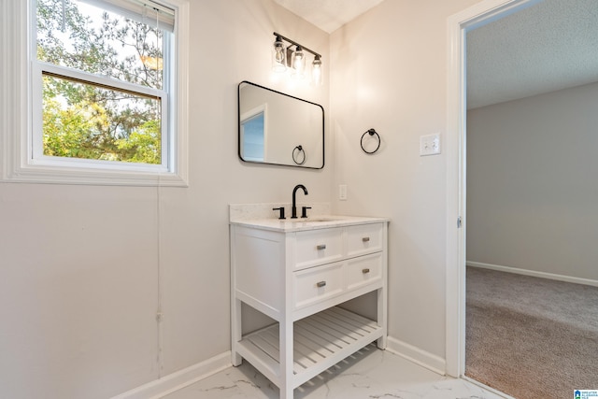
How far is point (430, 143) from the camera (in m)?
1.633
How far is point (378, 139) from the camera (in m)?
1.923
